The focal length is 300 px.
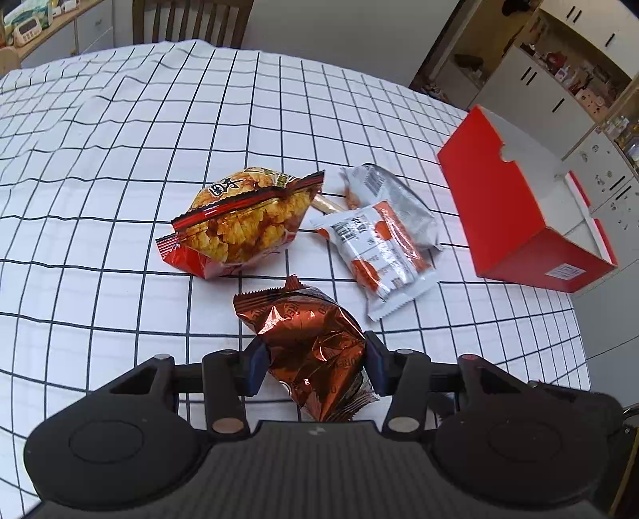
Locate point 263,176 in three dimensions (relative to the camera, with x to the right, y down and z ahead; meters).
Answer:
(-0.034, -0.059, 0.186)

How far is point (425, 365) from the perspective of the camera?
0.302 ft

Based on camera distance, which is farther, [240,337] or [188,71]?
[188,71]

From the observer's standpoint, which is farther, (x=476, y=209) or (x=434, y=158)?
(x=434, y=158)

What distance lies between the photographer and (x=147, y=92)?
11.73 inches

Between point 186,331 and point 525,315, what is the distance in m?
0.379

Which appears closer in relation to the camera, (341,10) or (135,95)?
(135,95)

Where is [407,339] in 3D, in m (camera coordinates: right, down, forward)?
(0.079, 0.063, 0.245)

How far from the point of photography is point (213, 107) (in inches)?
12.35

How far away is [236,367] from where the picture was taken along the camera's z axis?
0.101 metres

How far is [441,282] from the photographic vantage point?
28.8 cm

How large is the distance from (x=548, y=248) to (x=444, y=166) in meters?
0.199

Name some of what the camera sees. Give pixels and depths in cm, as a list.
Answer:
- open red box (527, 223): 24.1 cm
- black grid (120, 160): 24.1 cm
- shiny copper-brown foil packet (315, 343): 14.2 cm

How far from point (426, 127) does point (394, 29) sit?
2.818 ft

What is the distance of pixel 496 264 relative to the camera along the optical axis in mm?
286

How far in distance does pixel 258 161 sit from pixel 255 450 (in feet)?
0.929

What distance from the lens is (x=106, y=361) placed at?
16.5 centimetres

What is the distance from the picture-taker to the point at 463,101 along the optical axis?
2.182 meters
